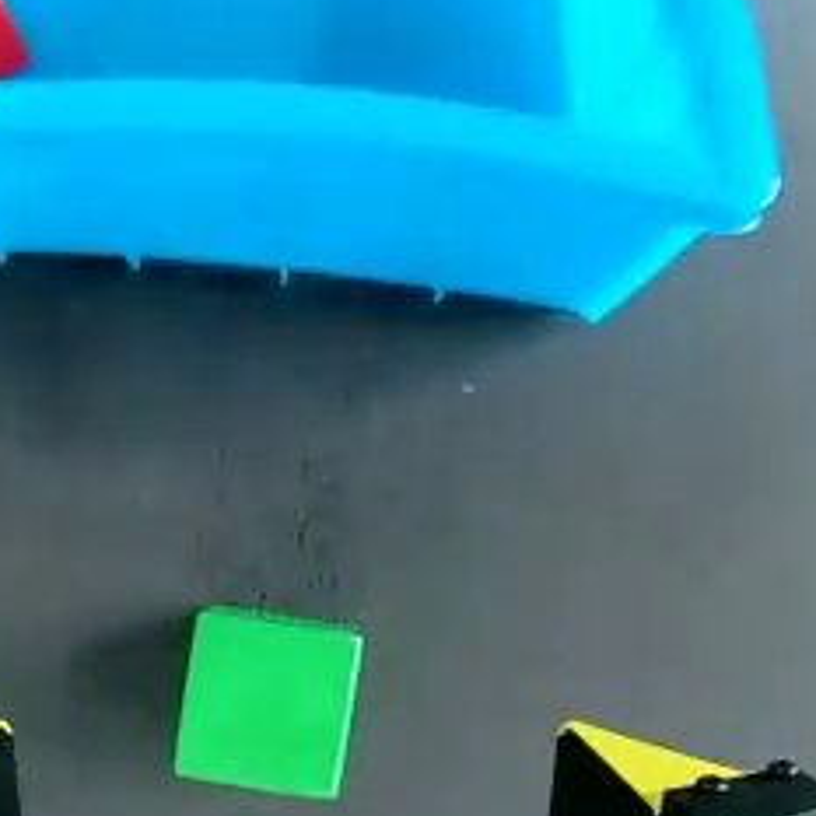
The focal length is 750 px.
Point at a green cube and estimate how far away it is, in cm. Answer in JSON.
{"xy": [267, 705], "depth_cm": 12.4}
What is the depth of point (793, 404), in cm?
16.0
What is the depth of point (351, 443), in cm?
15.9
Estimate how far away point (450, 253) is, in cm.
14.0
